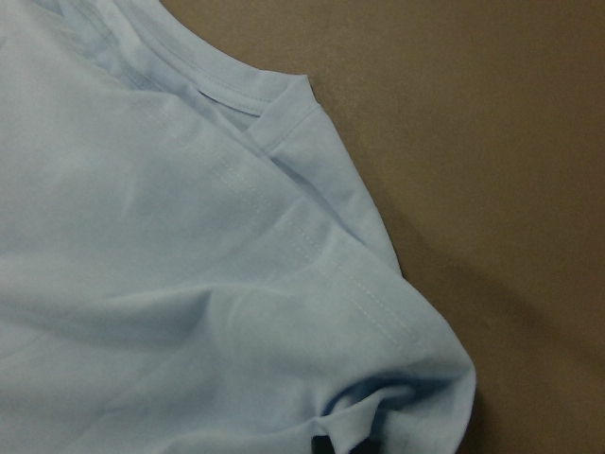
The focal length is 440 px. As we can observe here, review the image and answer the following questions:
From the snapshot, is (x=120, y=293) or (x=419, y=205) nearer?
(x=419, y=205)

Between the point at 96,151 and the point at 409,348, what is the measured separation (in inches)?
7.56

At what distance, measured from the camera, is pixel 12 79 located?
27.5 cm

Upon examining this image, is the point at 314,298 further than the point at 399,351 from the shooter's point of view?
Yes

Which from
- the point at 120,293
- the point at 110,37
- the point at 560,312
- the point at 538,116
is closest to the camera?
the point at 560,312

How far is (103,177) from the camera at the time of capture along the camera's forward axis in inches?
9.22

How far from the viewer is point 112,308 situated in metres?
0.21

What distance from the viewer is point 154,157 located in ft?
0.74

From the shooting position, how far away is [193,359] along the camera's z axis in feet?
0.64

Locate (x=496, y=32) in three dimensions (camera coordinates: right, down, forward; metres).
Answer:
(0.088, -0.087, 0.198)

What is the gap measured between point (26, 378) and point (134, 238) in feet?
0.28

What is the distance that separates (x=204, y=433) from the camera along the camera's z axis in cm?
18.3

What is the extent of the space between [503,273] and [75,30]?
0.28m

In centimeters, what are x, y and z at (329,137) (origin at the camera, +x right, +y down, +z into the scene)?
(1.2, -4.1, 20.5)

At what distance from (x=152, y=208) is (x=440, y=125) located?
0.473 ft

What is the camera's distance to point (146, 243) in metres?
0.22

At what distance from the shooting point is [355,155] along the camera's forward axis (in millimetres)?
202

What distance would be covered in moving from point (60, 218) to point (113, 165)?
4.0 centimetres

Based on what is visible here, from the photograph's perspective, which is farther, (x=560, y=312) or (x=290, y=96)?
(x=290, y=96)

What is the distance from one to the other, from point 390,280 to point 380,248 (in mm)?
16

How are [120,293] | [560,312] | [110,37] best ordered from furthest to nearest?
1. [110,37]
2. [120,293]
3. [560,312]

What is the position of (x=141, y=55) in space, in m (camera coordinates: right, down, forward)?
(-0.092, -0.097, 0.248)

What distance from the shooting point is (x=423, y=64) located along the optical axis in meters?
0.20
